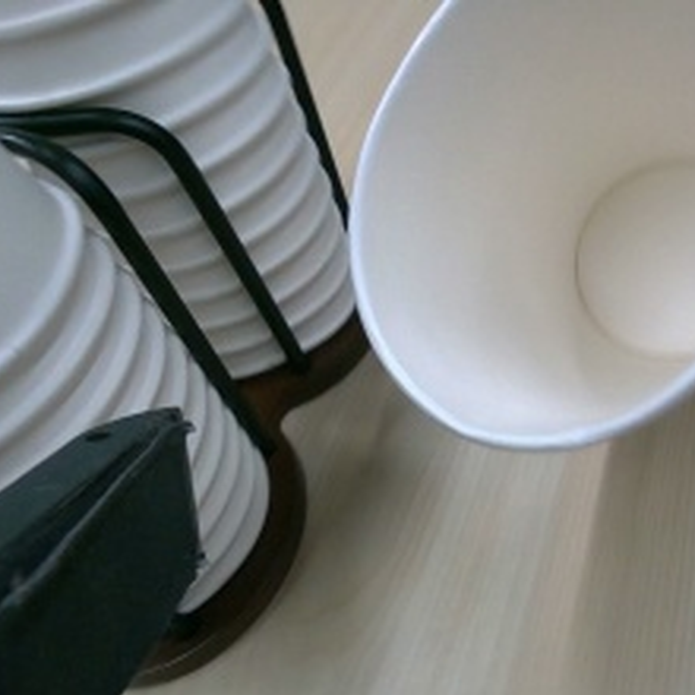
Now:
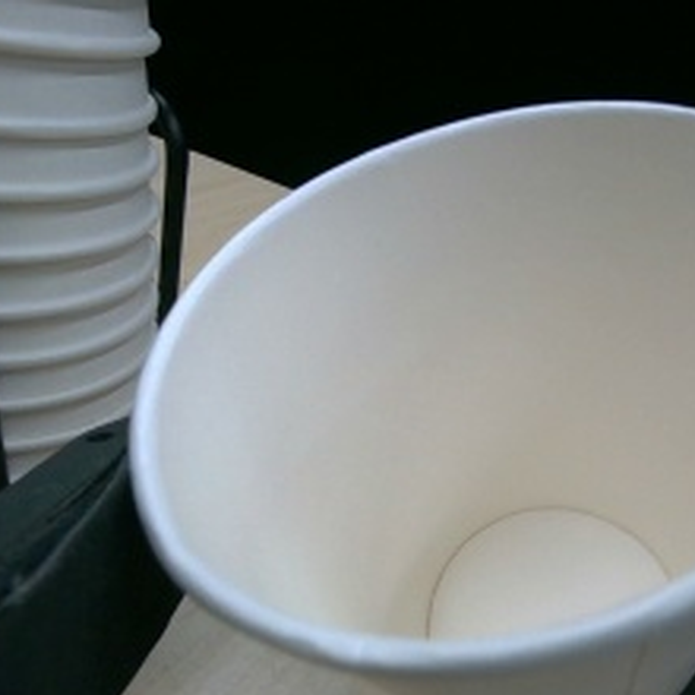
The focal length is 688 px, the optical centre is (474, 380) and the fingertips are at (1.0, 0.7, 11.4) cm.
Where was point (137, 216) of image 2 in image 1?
[277, 81]
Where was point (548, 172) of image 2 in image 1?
out of view
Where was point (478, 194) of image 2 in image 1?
out of view
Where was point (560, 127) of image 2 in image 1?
out of view
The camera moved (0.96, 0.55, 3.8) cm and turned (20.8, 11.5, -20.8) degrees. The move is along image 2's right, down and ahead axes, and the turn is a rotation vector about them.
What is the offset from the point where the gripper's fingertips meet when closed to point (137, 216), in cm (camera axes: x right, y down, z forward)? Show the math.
In image 1: (277, 81)
Lens distortion: small
Without the rotation = (277, 81) rotated by (-20.8, -11.5, 20.8) degrees = (222, 263)
Parallax in x = 222 - 137 = 85 px
Pixels from centre = 222 - 474 = -252 px
Depth = (focal length · move right - pixels from centre · move ahead) / parallax = (688 · 0.96 - (-252) · 3.8) / 85 = (660.48 - (-957.6)) / 85 = 1618.08 / 85 = 19.0 cm
Right of the camera = (x - centre x) · depth / focal length = (137 - 474) · 19.0 / 688 = -9.3 cm
Down from the camera = (y - centre y) · depth / focal length = (216 - 380) · 19.0 / 688 = -4.5 cm
From the fingertips = (right, down, depth) - fingertips = (-9.3, -4.5, 19.0) - (1.0, 0.7, 11.4) = (-10.3, -5.2, 7.6) cm
Would closing now pinch that exact spot? no
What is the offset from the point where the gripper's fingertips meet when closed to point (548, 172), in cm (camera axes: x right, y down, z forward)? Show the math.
In image 1: out of view, so can't triangulate
Depth by eye ≈ 10.9 cm
Right of the camera = (x - centre x) · depth / focal length = (548 - 474) · 10.9 / 688 = 1.2 cm
Down from the camera = (y - centre y) · depth / focal length = (172 - 380) · 10.9 / 688 = -3.3 cm
From the fingertips = (right, down, depth) - fingertips = (1.2, -3.3, 10.9) - (1.0, 0.7, 11.4) = (0.2, -4.0, -0.5) cm
Would closing now pinch that exact spot? no
